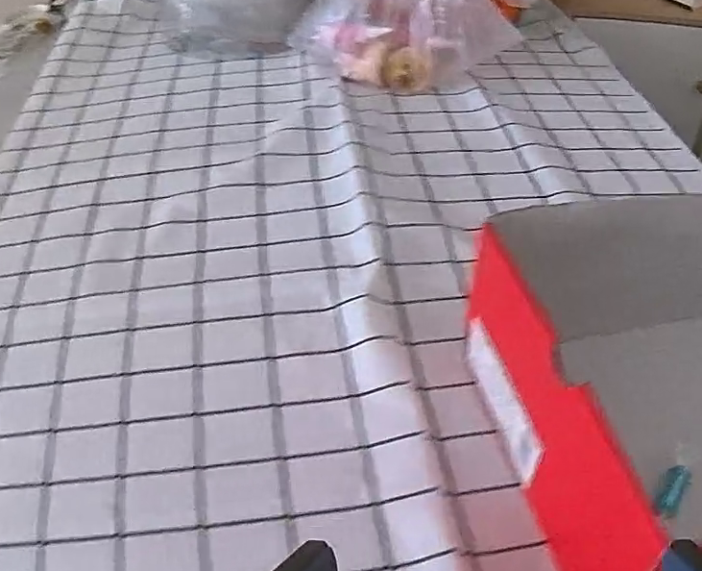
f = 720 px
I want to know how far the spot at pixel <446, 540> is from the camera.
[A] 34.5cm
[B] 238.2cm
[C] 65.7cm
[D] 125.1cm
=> [A]
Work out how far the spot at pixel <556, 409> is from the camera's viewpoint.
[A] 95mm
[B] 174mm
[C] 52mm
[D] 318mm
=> [D]
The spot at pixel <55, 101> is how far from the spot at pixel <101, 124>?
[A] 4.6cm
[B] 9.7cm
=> [B]
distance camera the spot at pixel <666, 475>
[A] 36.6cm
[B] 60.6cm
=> [A]
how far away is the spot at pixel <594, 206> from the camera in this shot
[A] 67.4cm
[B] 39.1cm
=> [B]
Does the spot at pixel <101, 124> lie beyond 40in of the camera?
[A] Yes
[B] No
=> [B]
